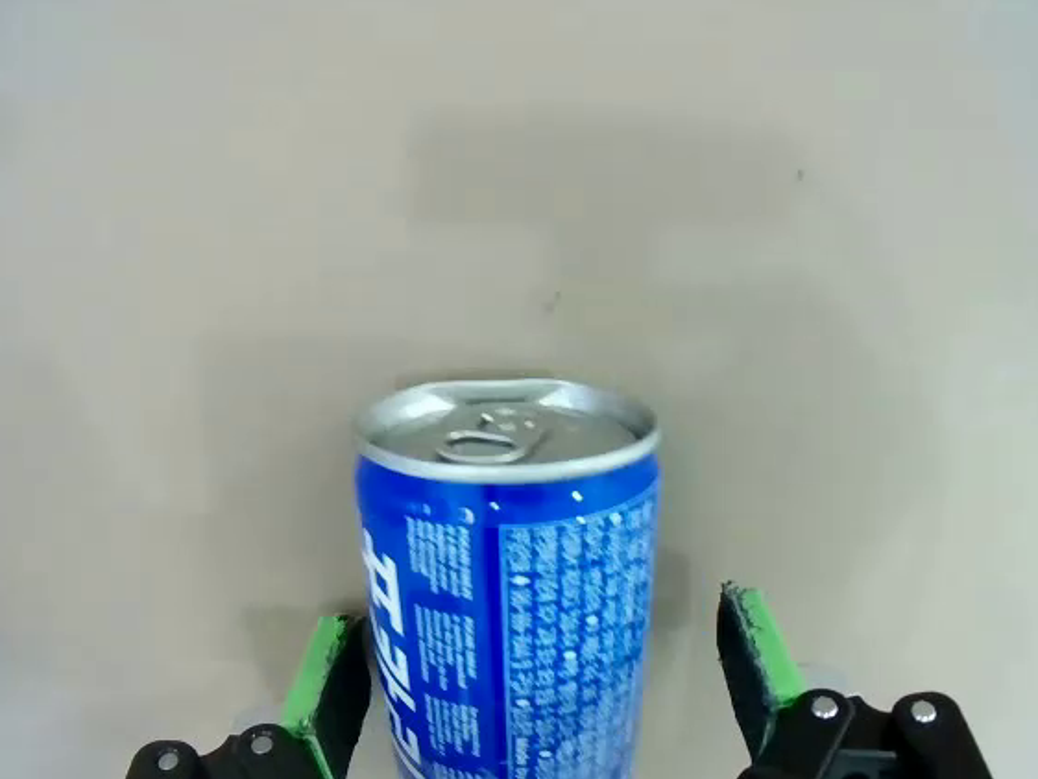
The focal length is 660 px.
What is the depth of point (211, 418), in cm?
13.2
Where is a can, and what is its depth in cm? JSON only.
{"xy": [506, 493], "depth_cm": 9.1}
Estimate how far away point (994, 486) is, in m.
0.166
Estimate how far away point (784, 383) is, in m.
0.147
